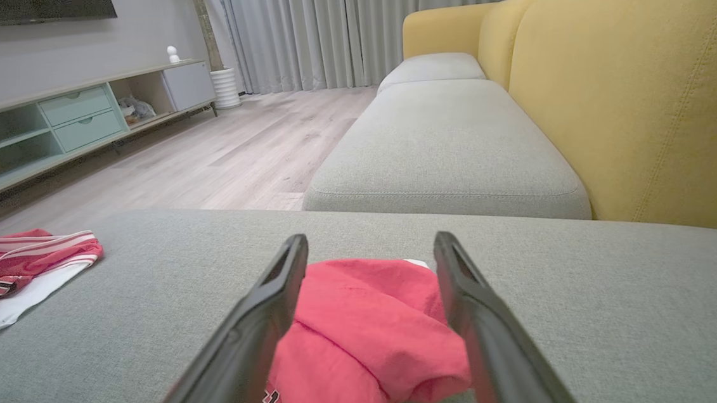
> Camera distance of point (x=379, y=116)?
38.6 inches.
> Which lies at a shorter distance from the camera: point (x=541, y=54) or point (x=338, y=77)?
Point (x=541, y=54).
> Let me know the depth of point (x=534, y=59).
40.2 inches.
